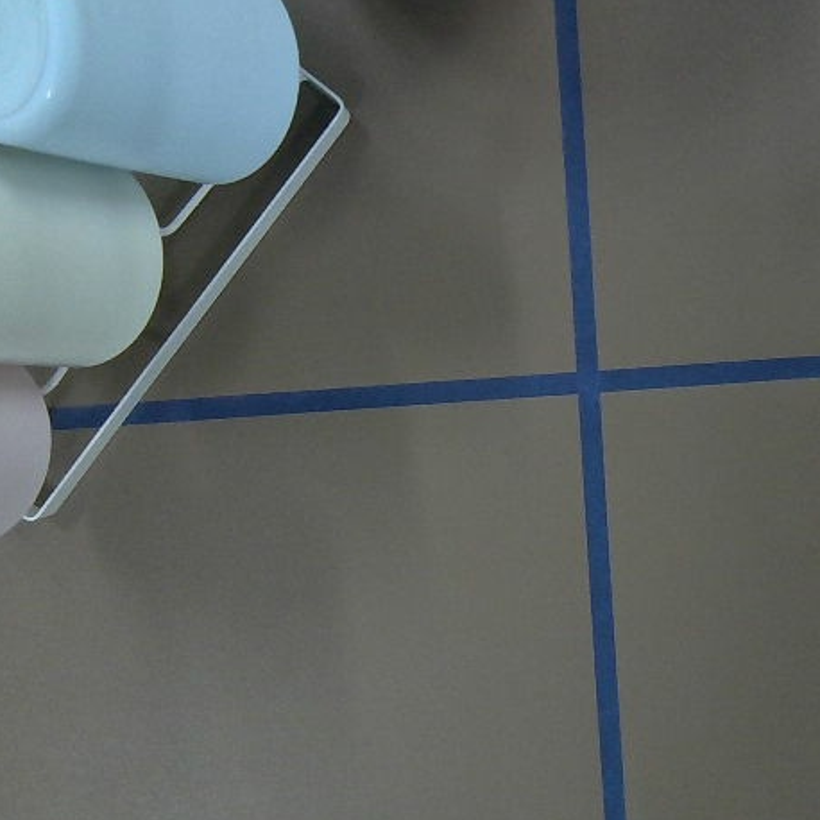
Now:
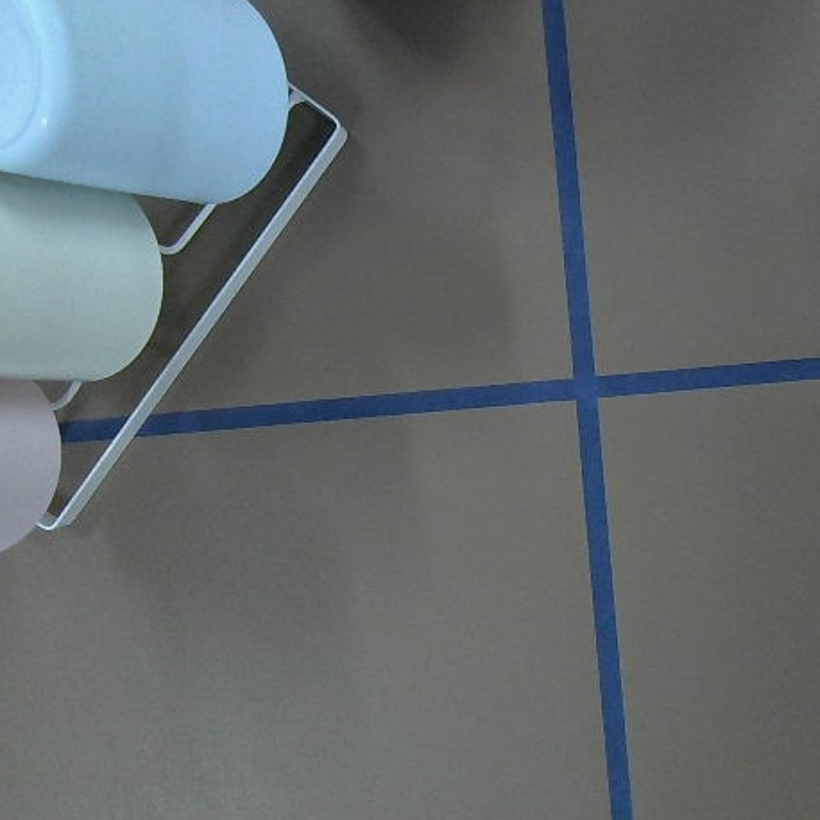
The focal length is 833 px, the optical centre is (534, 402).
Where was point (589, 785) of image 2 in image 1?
[584, 784]
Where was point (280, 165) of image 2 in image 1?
[283, 146]
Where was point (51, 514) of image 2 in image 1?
[36, 505]
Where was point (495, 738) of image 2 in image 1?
[489, 736]
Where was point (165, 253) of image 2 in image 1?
[163, 235]
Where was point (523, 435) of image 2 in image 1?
[524, 430]
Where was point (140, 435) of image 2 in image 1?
[128, 423]
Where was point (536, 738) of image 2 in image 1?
[531, 736]
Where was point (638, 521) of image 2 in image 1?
[638, 519]
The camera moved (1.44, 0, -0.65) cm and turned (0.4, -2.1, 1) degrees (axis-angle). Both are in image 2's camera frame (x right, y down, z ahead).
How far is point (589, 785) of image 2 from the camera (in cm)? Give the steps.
In image 1: (584, 784)
Lens distortion: small
With the camera's turn undone = (584, 784) rotated by (-0.4, 2.1, -1) degrees = (622, 791)
Disparity in x = 622 − 589 = 33 px
Pixels from centre = 622 − 534 = 88 px
Depth = (focal length × move right − pixels from centre × move ahead) ÷ disparity = (833 × 1.44 − 88 × (-0.65)) ÷ 33 = (1199.52 − (-57.2)) ÷ 33 = 1256.72 ÷ 33 = 38.1 cm
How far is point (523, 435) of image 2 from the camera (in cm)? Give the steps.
In image 1: (524, 430)
Lens distortion: small
With the camera's turn undone = (524, 430) rotated by (-0.4, 2.1, -1) degrees = (555, 436)
Disparity in x = 555 − 523 = 32 px
Pixels from centre = 555 − 534 = 21 px
Depth = (focal length × move right − pixels from centre × move ahead) ÷ disparity = (833 × 1.44 − 21 × (-0.65)) ÷ 32 = (1199.52 − (-13.65)) ÷ 32 = 1213.17 ÷ 32 = 37.9 cm
